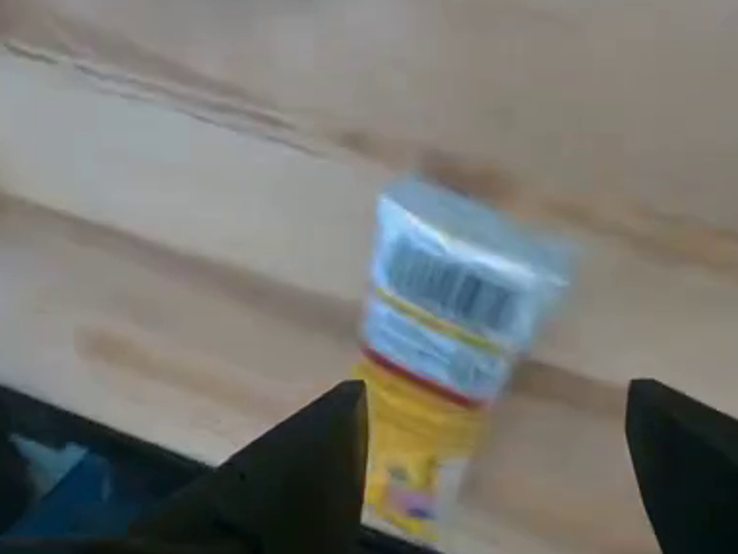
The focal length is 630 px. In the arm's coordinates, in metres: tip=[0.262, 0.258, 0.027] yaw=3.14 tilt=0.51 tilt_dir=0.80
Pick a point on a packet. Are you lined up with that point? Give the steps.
Packet: at (438, 355)
Where the gripper would land: (530, 350)
Gap right in the picture: about -0.017 m
Gap up in the picture: about -0.003 m
Picture right, in the arm's axes = (cos(yaw), sin(yaw)) = (cos(3.14), sin(3.14)) = (-1.000, 0.002)
Picture up, in the arm's axes = (-sin(yaw), cos(yaw)) = (-0.002, -1.000)
Move = gap right * picture right + gap up * picture up = -0.017 * (-1.000, 0.002) + (-0.003) * (-0.002, -1.000) = (0.017, 0.003) m
Goal = tip + move = (0.262, 0.258) + (0.017, 0.003) = (0.279, 0.261) m
Length of the move = sqrt(0.017^2 + 0.003^2) = 0.017 m
Lined up (within 0.02 m)? 0.017 < 0.02, so yes
